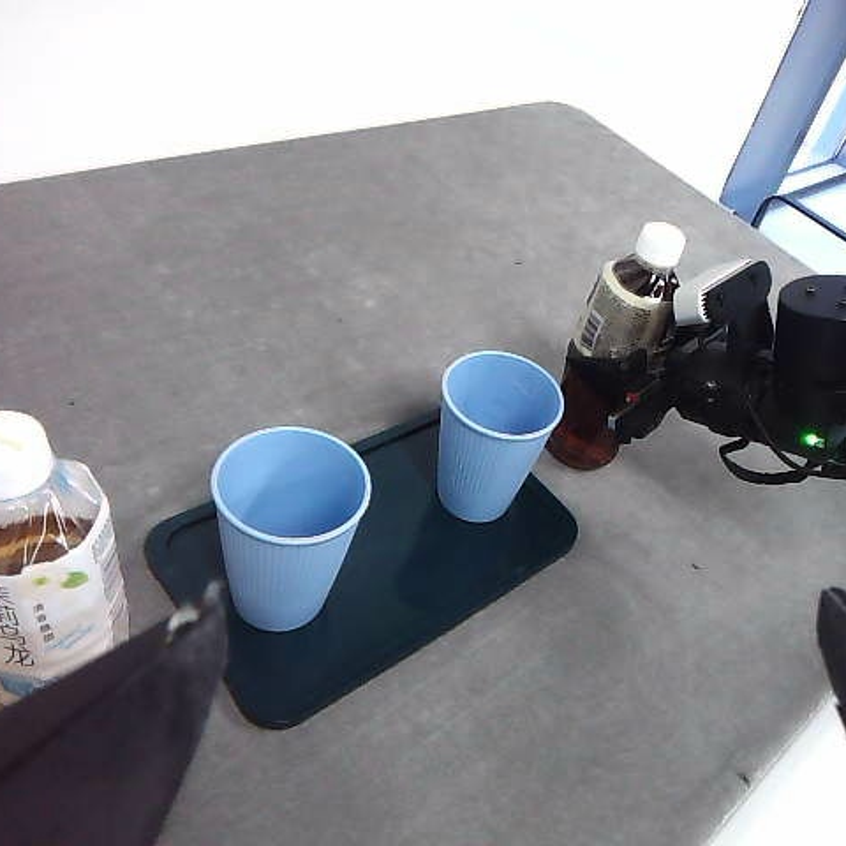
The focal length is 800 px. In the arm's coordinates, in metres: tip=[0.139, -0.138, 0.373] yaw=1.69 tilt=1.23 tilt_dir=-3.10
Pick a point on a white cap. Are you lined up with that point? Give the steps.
White cap: pixel (4, 453)
Going straight down, the gripper lands: below the picture
Gap right in the picture ≈ -0.166 m
Gap up in the picture ≈ 0.140 m
Picture right, in the arm's axes = (cos(yaw), sin(yaw)) = (cos(1.69), sin(1.69)) = (-0.119, 0.993)
Picture up, in the arm's axes = (-sin(yaw), cos(yaw)) = (-0.993, -0.119)
Move = gap right · picture right + gap up · picture up = -0.166 · (-0.119, 0.993) + 0.140 · (-0.993, -0.119) = (-0.119, -0.181) m
Goal = tip + move = (0.139, -0.138) + (-0.119, -0.181) = (0.020, -0.319) m
Length of the move = √((-0.119)² + (-0.181)²) = 0.217 m
Lined up (within 0.02 m)? 0.217 ≥ 0.02, so no
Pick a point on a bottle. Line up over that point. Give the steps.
Bottle: pixel (626, 318)
Going straight down, the gripper lands: below the picture
Gap right in the picture ≈ 0.104 m
Gap up in the picture ≈ 0.375 m
Picture right, in the arm's axes = (cos(yaw), sin(yaw)) = (cos(1.69), sin(1.69)) = (-0.119, 0.993)
Picture up, in the arm's axes = (-sin(yaw), cos(yaw)) = (-0.993, -0.119)
Move = gap right · picture right + gap up · picture up = 0.104 · (-0.119, 0.993) + 0.375 · (-0.993, -0.119) = (-0.385, 0.059) m
Goal = tip + move = (0.139, -0.138) + (-0.385, 0.059) = (-0.246, -0.079) m
Length of the move = √((-0.385)² + 0.059²) = 0.389 m
Lined up already (within 0.02 m)? 0.389 ≥ 0.02, so no
